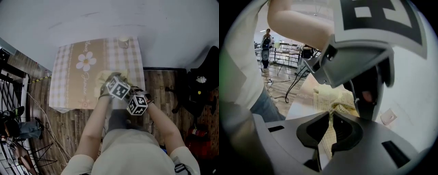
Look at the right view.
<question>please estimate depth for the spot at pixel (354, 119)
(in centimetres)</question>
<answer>About 5.3 centimetres.</answer>
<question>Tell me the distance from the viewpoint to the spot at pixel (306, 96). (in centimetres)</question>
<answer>It's about 19.3 centimetres away.</answer>
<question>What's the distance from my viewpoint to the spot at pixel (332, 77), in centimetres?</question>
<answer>The spot at pixel (332, 77) sits about 5.7 centimetres away.</answer>
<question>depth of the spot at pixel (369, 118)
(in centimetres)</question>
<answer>Looks like 7.2 centimetres.</answer>
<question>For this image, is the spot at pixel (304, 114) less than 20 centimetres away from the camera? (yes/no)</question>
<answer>yes</answer>
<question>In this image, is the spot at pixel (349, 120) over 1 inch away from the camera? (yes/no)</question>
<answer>yes</answer>
